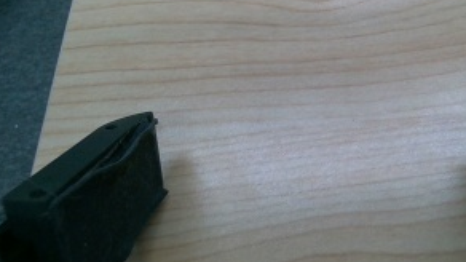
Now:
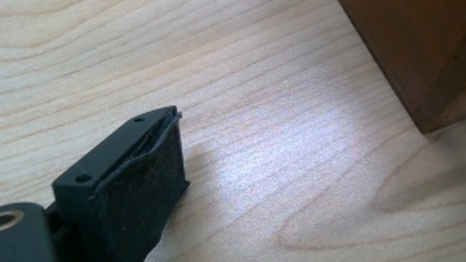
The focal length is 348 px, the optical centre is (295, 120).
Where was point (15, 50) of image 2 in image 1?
[297, 1]
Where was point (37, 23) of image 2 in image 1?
out of view
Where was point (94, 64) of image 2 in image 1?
[376, 34]
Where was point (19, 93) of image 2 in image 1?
[304, 44]
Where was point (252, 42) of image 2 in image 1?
out of view
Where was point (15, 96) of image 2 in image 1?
[300, 46]
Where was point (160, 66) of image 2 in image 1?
[442, 51]
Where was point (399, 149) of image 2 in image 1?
out of view
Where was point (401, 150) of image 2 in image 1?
out of view
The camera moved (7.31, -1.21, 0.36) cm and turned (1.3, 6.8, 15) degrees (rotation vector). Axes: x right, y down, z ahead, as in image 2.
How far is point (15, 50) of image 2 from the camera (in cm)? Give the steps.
Match in image 1: (297, 1)
Lens distortion: small
Without the rotation = (297, 1) rotated by (-1.3, -6.8, -15) degrees = (226, 17)
Disparity in x = 226 − 15 = 211 px
Pixels from centre = 226 − 295 = -69 px
Depth = (focal length × move right − pixels from centre × move ahead) ÷ disparity = (348 × 7.31 − (-69) × 0.36) ÷ 211 = (2543.88 − (-24.84)) ÷ 211 = 2568.72 ÷ 211 = 12.2 cm
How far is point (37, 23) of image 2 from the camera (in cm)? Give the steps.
Match in image 1: out of view, so can't triangulate
Depth ≈ 12.5 cm
